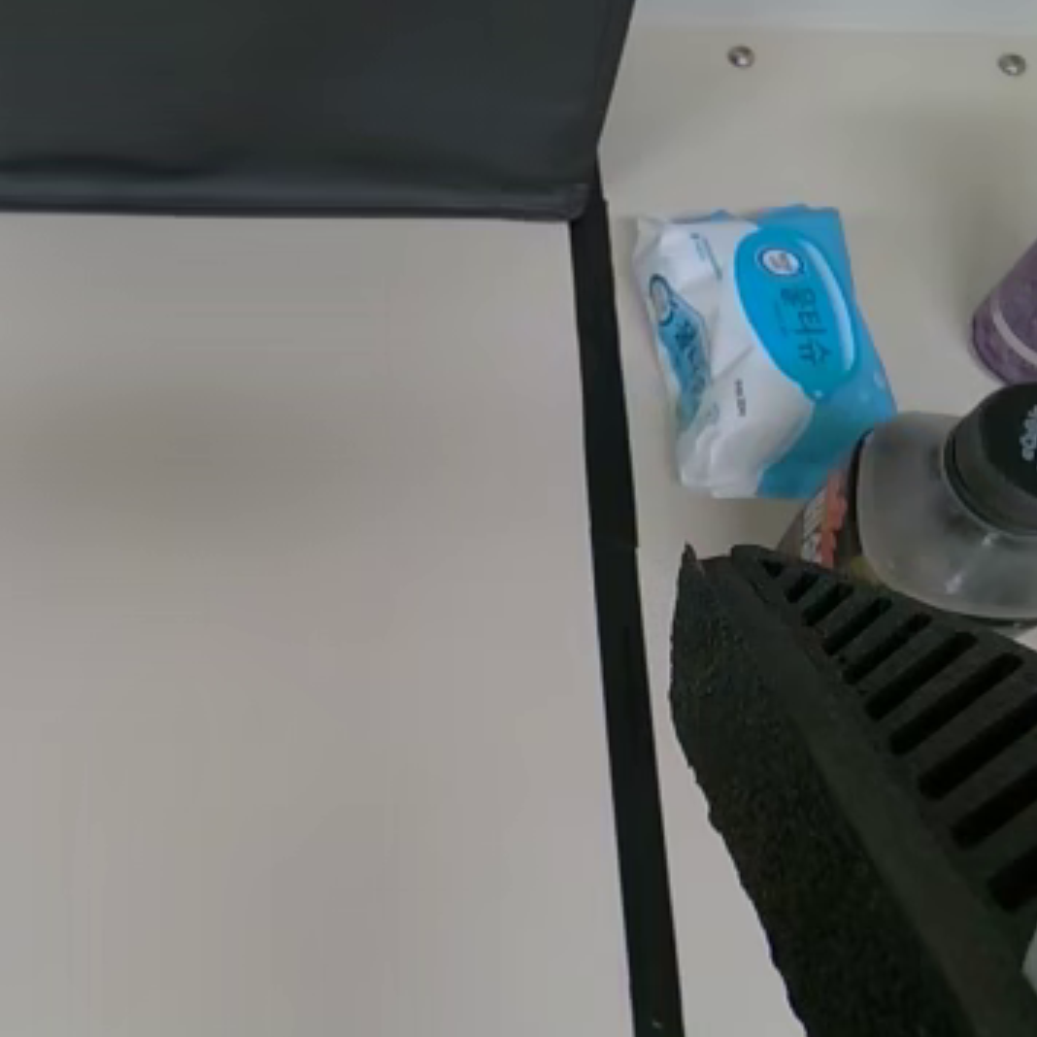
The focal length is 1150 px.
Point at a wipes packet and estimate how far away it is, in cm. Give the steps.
Position in the image: (773, 365)
Endpoints: (665, 370), (864, 327)
Apparent span = √((864 - 665)² + (370 - 327)²) = 204 px
Real span ≈ 8.1 cm
Distance from the camera = focal length · real span / apparent span = 1150 · 8.1 / 204 = 45.7 cm
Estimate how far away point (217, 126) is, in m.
0.50
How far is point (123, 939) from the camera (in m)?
0.40
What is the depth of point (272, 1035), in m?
0.39
